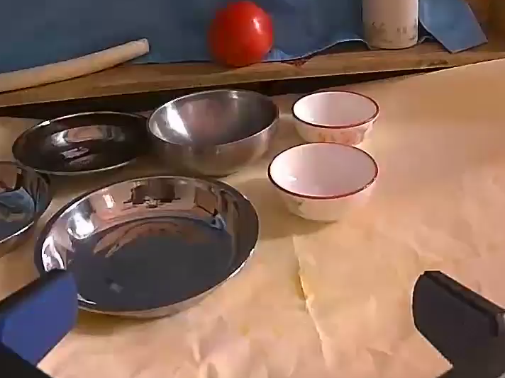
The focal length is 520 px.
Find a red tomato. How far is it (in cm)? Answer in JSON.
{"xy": [240, 38], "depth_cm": 54.8}
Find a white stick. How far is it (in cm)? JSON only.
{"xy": [110, 57], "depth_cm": 58.4}
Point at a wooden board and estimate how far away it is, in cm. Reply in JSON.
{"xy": [504, 6], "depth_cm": 58.5}
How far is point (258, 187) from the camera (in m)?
0.468
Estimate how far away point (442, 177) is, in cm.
45.3
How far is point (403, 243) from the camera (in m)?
0.379
